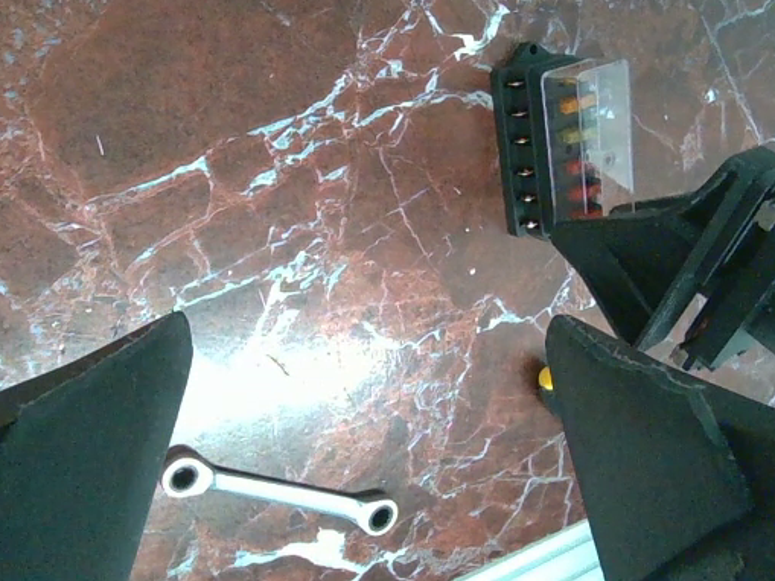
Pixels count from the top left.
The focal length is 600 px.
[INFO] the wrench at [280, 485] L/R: Left.
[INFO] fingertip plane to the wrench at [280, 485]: 0.6 inches.
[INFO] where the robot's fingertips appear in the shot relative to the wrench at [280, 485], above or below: Above.
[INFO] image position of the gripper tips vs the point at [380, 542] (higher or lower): Higher.
